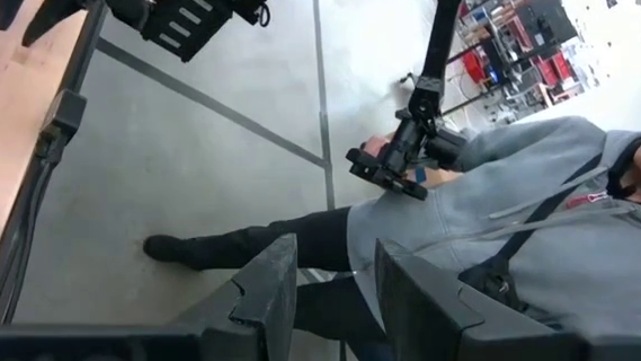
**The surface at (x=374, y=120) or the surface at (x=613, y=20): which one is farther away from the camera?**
surface at (x=613, y=20)

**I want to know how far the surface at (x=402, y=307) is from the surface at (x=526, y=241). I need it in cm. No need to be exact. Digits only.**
50

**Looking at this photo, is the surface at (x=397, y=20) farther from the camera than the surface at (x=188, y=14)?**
Yep

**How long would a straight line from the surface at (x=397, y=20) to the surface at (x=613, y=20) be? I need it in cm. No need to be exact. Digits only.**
226

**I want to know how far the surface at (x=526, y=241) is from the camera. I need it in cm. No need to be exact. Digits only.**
51

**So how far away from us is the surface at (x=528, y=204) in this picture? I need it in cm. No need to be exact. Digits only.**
52

